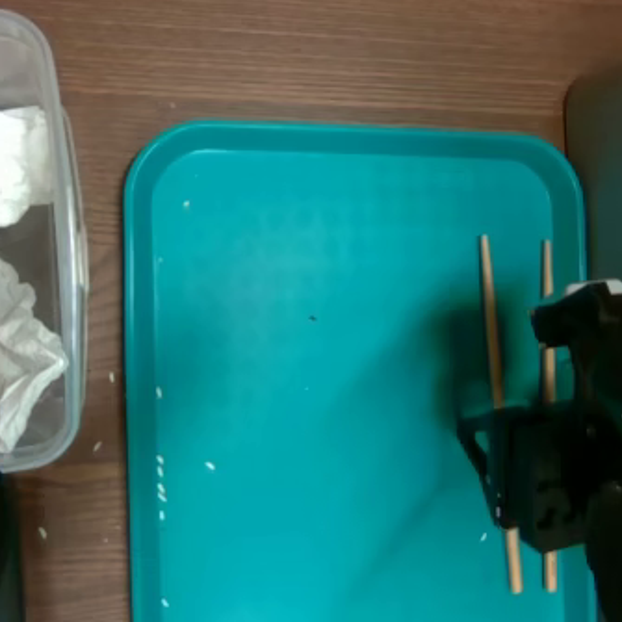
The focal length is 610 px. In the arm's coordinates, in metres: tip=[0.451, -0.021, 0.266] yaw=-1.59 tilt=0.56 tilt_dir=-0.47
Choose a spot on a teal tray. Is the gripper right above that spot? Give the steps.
Teal tray: at (303, 225)
Going straight down, the gripper lands at: (177, 365)
Gap right in the image: about 0.075 m
Gap up in the image: about 0.087 m
Image right, in the arm's axes = (cos(yaw), sin(yaw)) = (cos(-1.59), sin(-1.59)) = (-0.019, -1.000)
Image up, in the arm's axes = (-sin(yaw), cos(yaw)) = (1.000, -0.019)
Move = gap right * image right + gap up * image up = 0.075 * (-0.019, -1.000) + 0.087 * (1.000, -0.019) = (0.086, -0.077) m
Goal = tip + move = (0.451, -0.021) + (0.086, -0.077) = (0.537, -0.098) m
Distance to move = sqrt(0.086^2 + (-0.077)^2) = 0.115 m
Lined up (within 0.02 m)? 0.115 >= 0.02, so no
